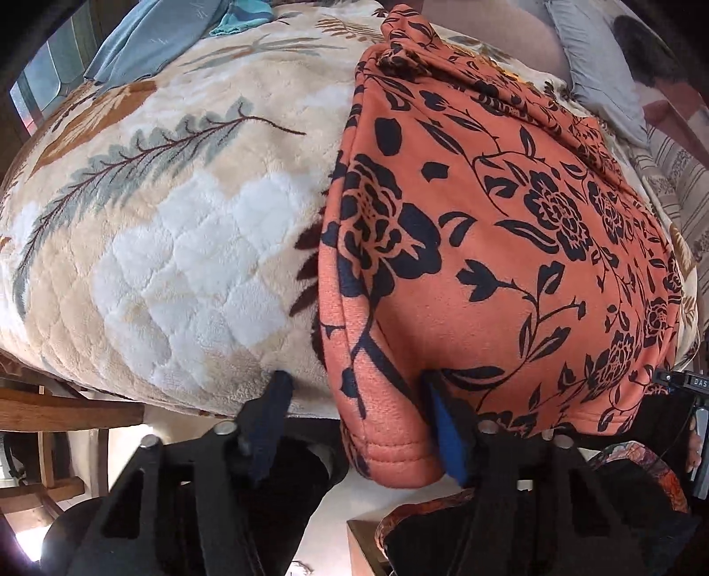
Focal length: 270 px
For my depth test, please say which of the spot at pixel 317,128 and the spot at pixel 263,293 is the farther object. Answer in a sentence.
Of the spot at pixel 317,128 and the spot at pixel 263,293, the one farther from the camera is the spot at pixel 317,128.
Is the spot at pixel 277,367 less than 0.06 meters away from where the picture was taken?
No.
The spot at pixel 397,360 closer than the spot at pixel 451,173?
Yes.
